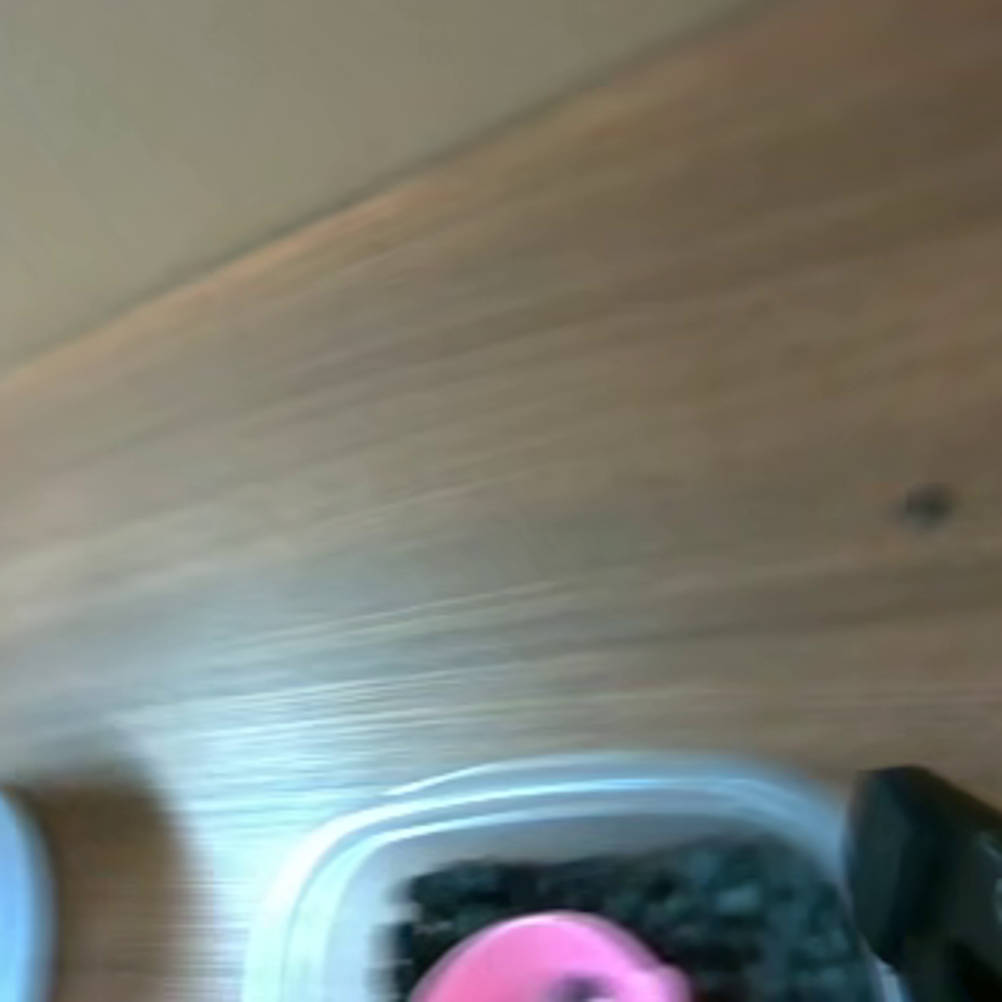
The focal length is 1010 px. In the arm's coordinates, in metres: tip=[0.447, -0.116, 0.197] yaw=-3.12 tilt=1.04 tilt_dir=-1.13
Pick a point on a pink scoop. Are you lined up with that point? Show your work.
Pink scoop: pixel (552, 957)
Where the gripper would land if it went straight down: (882, 911)
Offset right in the picture ≈ -0.070 m
Offset up in the picture ≈ -0.010 m
Picture right, in the arm's axes = (cos(yaw), sin(yaw)) = (cos(-3.12), sin(-3.12)) = (-1.000, -0.022)
Picture up, in the arm's axes = (-sin(yaw), cos(yaw)) = (0.022, -1.000)
Move = offset right * picture right + offset up * picture up = -0.070 * (-1.000, -0.022) + (-0.010) * (0.022, -1.000) = (0.070, 0.012) m
Goal = tip + move = (0.447, -0.116) + (0.070, 0.012) = (0.517, -0.104) m
Length of the move = sqrt(0.070^2 + 0.012^2) = 0.071 m
Lined up (within 0.02 m)? 0.071 >= 0.02, so no
